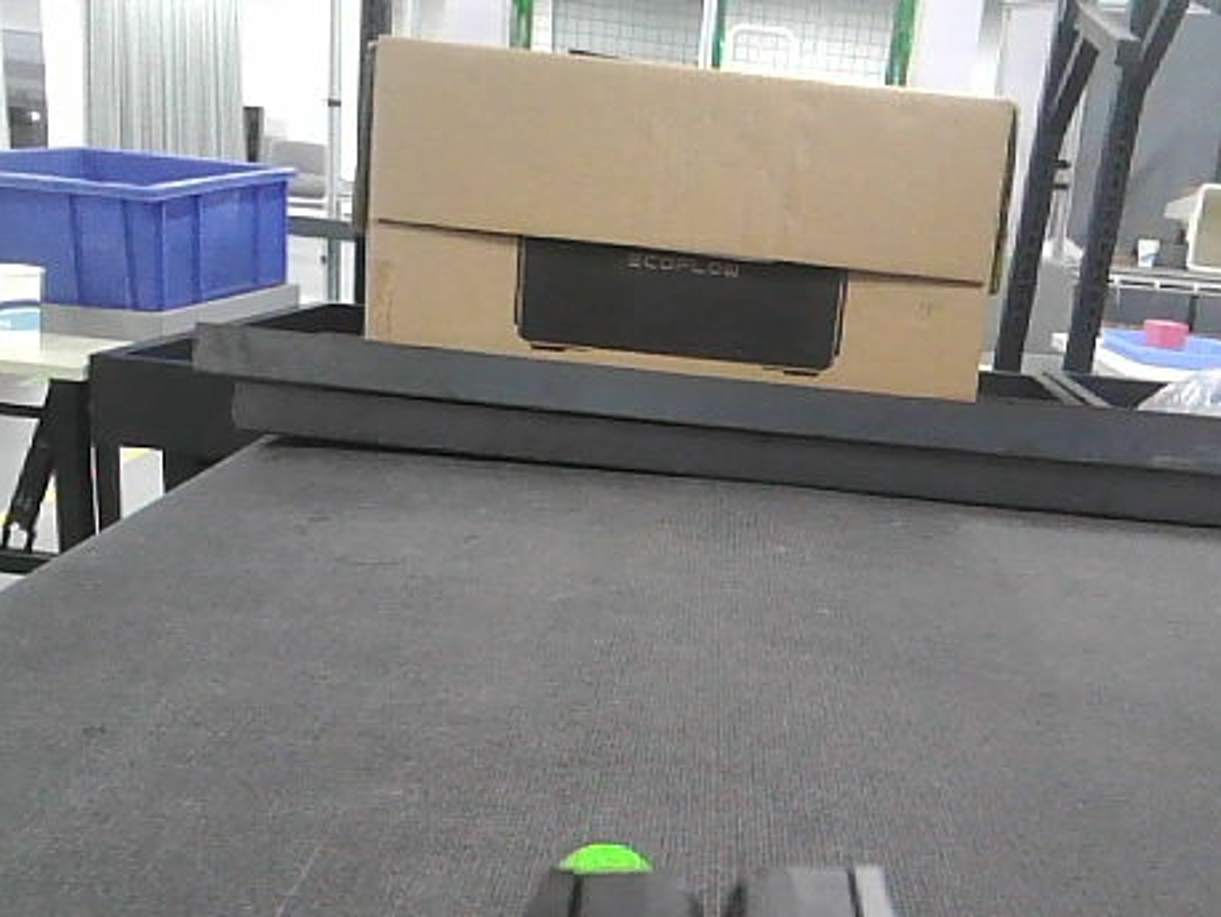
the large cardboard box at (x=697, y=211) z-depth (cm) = 94.4
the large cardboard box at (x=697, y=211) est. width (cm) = 20.7
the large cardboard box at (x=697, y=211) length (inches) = 18.4
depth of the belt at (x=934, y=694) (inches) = 24.5
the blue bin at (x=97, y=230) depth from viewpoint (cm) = 146.8
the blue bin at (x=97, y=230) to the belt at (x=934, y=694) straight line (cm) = 121.7
